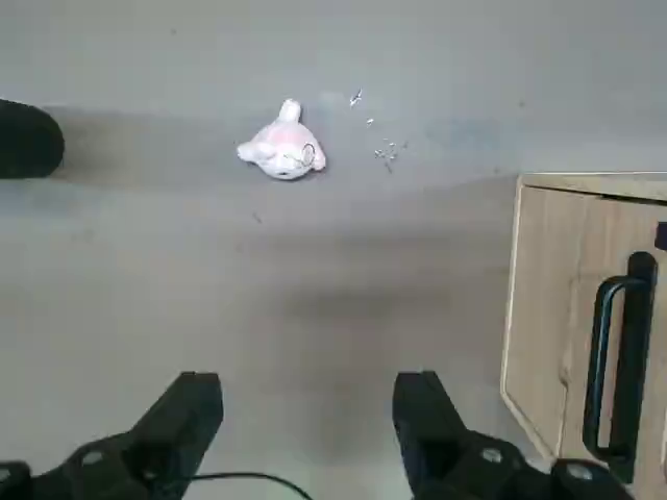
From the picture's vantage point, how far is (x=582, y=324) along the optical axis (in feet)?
1.336

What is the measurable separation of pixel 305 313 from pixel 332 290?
0.053m

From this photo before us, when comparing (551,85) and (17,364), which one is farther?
(17,364)

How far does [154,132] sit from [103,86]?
0.281 feet

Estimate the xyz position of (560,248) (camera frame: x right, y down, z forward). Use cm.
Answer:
(25.0, -0.7, 44.9)

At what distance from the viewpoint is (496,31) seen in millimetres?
511

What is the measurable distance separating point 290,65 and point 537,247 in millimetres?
392

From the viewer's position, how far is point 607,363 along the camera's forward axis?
36.6cm

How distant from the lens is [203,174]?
1.809 feet

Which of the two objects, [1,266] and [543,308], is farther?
[1,266]

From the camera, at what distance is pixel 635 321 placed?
33.1 centimetres

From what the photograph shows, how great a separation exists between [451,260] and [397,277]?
0.081 metres

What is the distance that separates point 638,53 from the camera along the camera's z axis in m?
0.516

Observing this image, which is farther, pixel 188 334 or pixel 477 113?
pixel 188 334

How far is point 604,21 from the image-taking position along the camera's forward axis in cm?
50.8

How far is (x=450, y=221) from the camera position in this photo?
565 mm

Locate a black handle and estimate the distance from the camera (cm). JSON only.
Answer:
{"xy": [611, 353], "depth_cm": 36.0}

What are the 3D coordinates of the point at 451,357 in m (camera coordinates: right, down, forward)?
(0.175, 0.157, 0.611)
